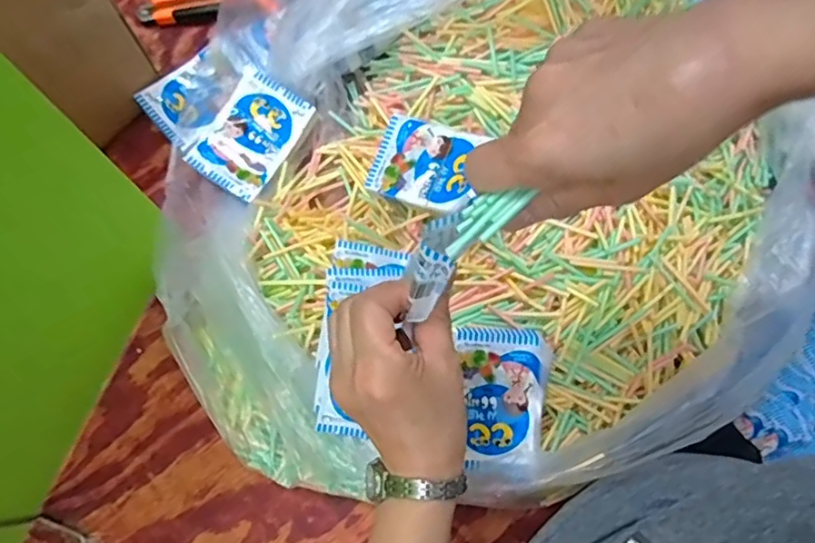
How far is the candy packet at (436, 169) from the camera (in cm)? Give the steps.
Opposite edges: (371, 165), (475, 194)
True size ≈ 9.0 cm
Size in the image = √((475 − 371)² + (194 − 165)²) = 108 px
Focal length ≈ 600 px
Depth = focal length × true size / size in the image = 600 × 9.0 / 108 = 50.0 cm
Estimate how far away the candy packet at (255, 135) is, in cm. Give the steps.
Opposite edges: (281, 86), (210, 182)
True size ≈ 10.8 cm
Size in the image = √((281 − 210)² + (182 − 86)²) = 119 px
Depth = focal length × true size / size in the image = 600 × 10.8 / 119 = 54.5 cm
